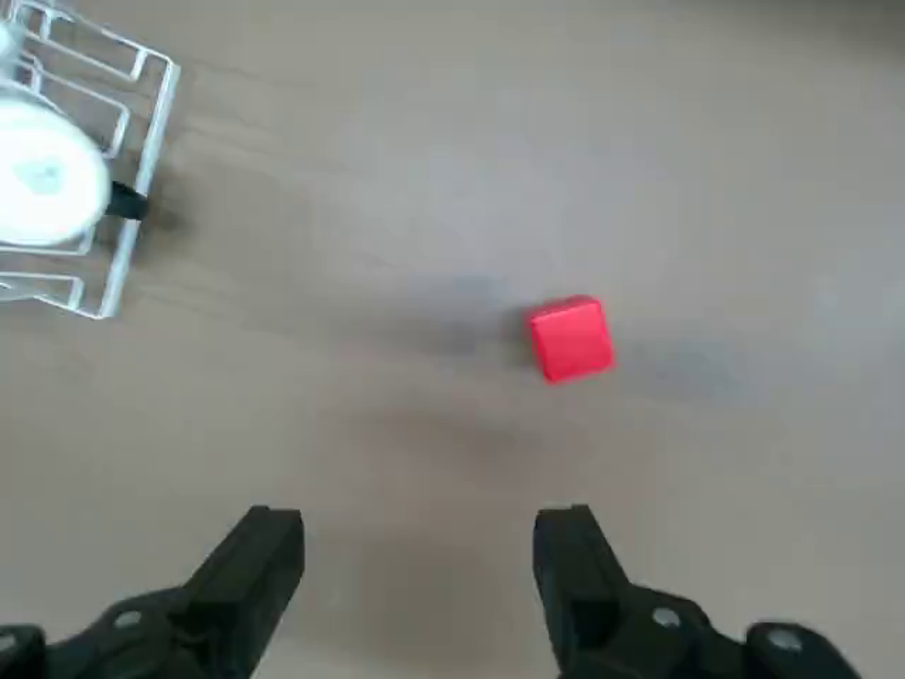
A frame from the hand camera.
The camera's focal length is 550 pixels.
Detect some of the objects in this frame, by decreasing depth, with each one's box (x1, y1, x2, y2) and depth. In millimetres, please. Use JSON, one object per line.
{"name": "white wire rack", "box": [0, 0, 180, 320], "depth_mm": 450}
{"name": "red cube", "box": [527, 296, 615, 383], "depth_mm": 375}

